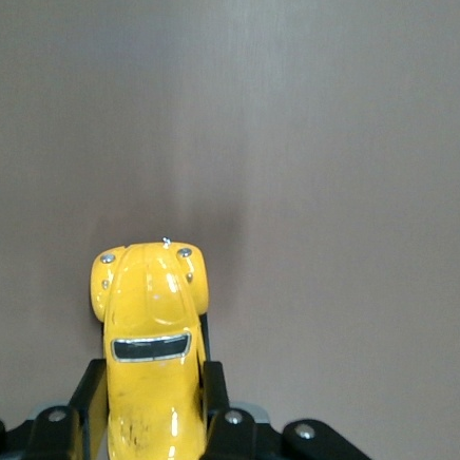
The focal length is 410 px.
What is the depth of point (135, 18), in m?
0.175
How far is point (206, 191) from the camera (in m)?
0.179
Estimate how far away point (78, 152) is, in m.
0.176
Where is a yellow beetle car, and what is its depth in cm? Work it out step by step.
Location: (148, 286)
Edge pixels: (106, 369), (205, 358)
Size in pixels = √((205 − 106)² + (369 − 358)²) = 100 px
True size ≈ 3.5 cm
Depth = focal length × true size / size in pixels = 410 × 3.5 / 100 = 14.3 cm
